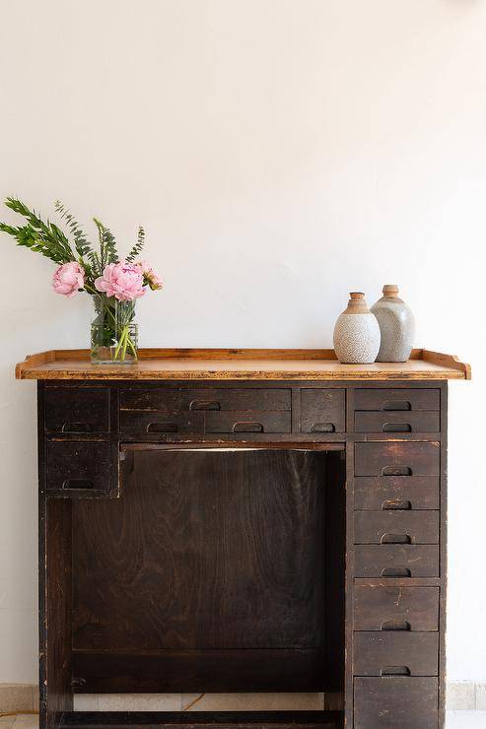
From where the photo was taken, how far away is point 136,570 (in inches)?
93.1

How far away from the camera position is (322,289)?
2.36m

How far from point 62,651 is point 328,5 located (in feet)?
7.33

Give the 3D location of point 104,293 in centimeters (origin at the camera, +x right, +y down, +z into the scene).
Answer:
(-41, -21, 209)

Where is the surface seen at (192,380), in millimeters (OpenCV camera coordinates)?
(-137, 44, 1930)

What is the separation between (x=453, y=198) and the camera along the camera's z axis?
2.35m

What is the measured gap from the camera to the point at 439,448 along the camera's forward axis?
1.97 metres

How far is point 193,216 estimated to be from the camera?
233 centimetres

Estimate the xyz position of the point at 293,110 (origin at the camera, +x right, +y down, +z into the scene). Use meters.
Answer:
(0.16, -0.83, 2.32)

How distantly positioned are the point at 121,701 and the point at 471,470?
1416 mm

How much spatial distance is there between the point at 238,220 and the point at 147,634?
4.66 feet

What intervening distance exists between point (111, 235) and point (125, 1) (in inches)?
31.3

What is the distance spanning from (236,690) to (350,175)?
176 centimetres

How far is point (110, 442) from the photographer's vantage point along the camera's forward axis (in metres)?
1.93

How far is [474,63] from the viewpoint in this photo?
233cm

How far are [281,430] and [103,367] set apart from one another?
1.76 feet

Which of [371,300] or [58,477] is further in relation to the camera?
[371,300]

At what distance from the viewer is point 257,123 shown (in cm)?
232

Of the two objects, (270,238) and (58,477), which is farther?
(270,238)

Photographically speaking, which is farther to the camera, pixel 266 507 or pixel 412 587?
pixel 266 507

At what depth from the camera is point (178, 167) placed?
2.32 metres
